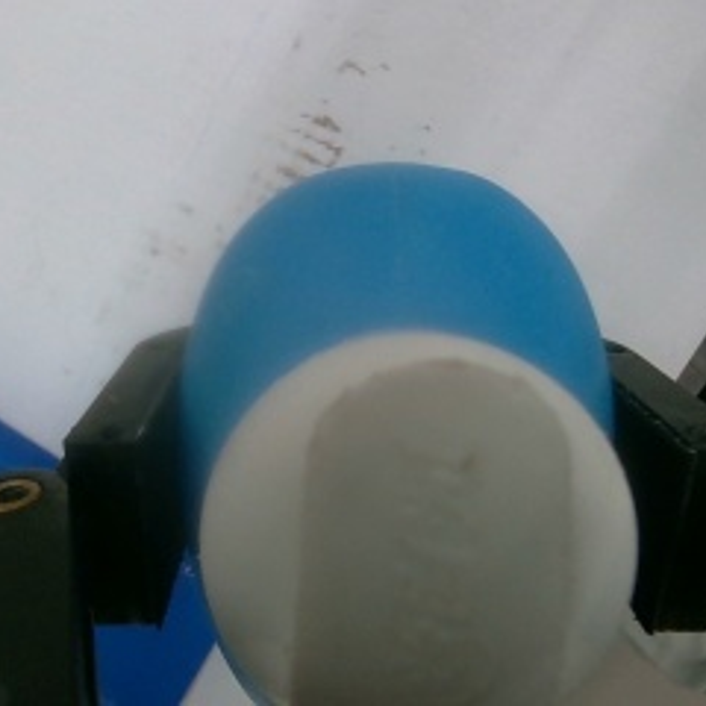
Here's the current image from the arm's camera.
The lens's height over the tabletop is 14.6 inches.
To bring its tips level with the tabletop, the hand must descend 10.1 inches.
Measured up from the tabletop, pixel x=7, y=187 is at 0.0 inches.
